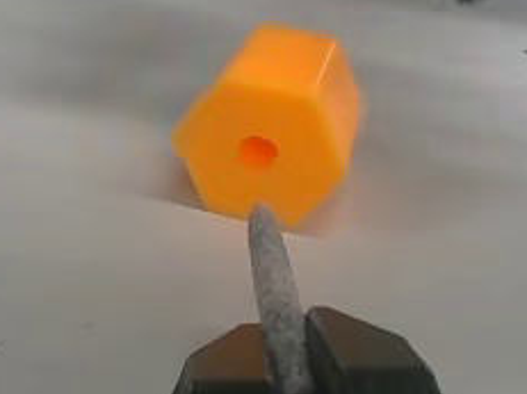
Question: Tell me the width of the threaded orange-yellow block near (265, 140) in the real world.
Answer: About 3.9 centimetres across.

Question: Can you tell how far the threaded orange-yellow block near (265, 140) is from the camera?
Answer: Its depth is about 16.7 centimetres.

